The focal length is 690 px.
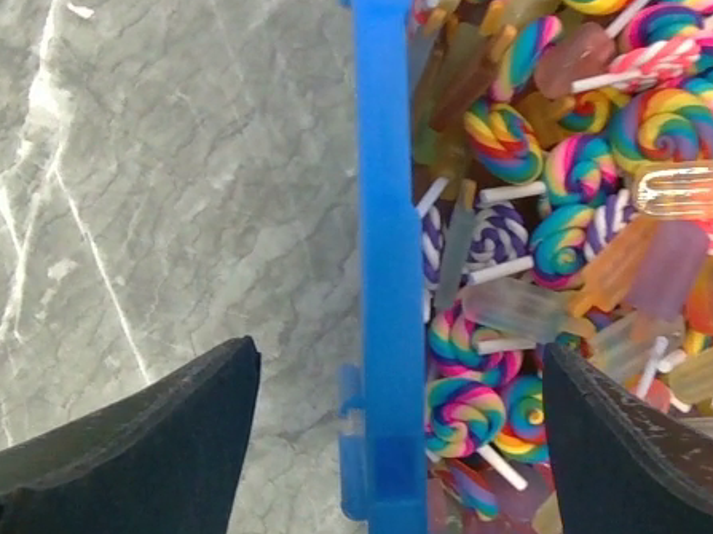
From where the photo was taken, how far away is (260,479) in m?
0.231

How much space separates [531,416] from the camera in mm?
189

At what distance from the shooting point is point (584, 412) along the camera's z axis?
0.107m

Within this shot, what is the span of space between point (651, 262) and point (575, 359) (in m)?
0.065

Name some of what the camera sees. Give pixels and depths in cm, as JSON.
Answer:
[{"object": "blue bin", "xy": [389, 209], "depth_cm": 12.3}]

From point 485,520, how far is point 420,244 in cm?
10.9

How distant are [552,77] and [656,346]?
0.077 metres

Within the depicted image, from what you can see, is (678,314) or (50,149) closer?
(678,314)

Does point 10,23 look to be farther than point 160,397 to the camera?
Yes

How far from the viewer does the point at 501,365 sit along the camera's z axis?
7.37 inches

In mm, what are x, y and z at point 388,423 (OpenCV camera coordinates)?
(6, 28, 122)

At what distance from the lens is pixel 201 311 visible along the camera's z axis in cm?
23.2

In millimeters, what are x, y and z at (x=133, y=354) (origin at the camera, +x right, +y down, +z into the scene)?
(-72, 29, 231)

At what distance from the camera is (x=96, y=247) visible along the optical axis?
0.232 meters

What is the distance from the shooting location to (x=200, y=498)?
115 mm

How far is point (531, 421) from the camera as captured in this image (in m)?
0.189

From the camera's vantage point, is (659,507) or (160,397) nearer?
(659,507)

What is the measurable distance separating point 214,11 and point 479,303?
0.442 feet
